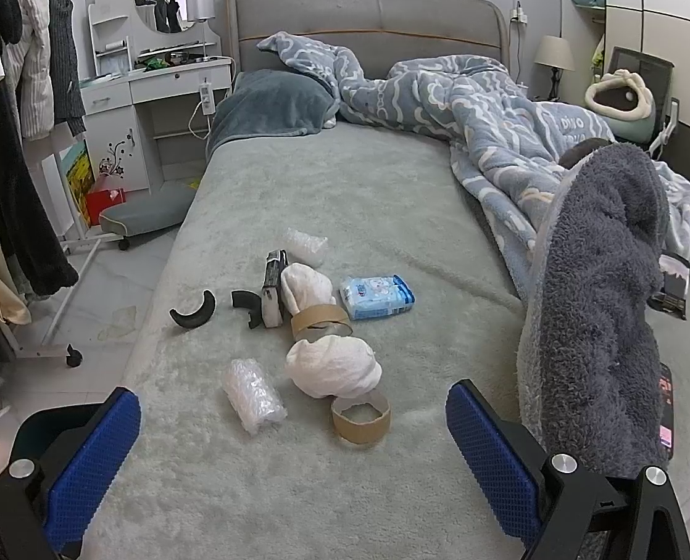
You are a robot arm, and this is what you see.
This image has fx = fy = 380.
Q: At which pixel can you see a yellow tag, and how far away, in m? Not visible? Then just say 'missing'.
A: missing
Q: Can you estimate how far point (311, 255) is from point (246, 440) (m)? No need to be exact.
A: 0.26
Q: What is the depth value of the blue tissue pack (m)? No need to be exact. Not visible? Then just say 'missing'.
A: 0.40
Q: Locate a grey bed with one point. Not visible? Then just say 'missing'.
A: (356, 206)
